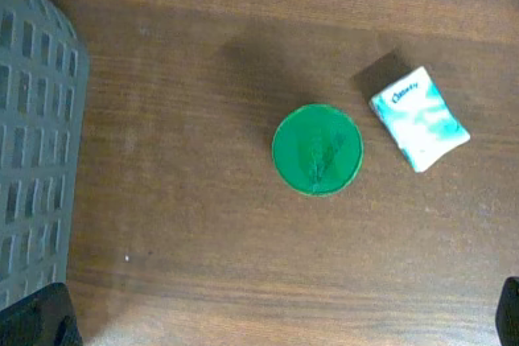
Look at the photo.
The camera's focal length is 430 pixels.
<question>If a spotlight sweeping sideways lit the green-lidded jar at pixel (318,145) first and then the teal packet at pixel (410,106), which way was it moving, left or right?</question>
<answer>right</answer>
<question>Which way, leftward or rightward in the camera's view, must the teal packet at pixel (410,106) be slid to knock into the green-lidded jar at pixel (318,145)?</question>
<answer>leftward</answer>
